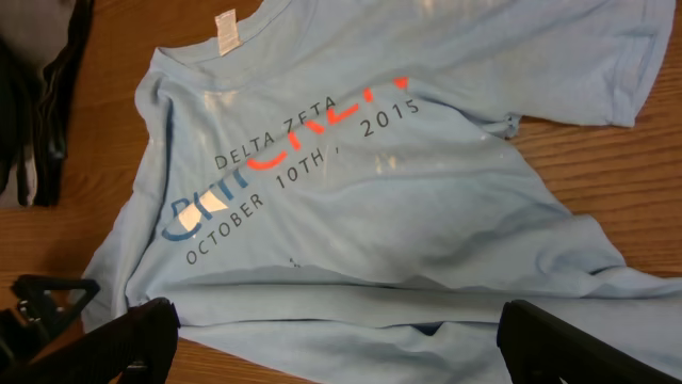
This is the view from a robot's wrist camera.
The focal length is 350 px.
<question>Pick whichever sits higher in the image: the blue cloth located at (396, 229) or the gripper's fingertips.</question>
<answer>The blue cloth located at (396, 229) is higher in the image.</answer>
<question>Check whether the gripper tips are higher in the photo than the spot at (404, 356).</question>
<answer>Yes.</answer>
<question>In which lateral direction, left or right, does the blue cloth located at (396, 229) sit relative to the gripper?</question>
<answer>Right!</answer>
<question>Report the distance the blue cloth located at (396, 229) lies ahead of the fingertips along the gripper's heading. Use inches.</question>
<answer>8.2in along the approach axis.</answer>
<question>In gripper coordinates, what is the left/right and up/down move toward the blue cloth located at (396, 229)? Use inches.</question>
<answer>Move the gripper 2.1in to the right and 3.8in down.</answer>
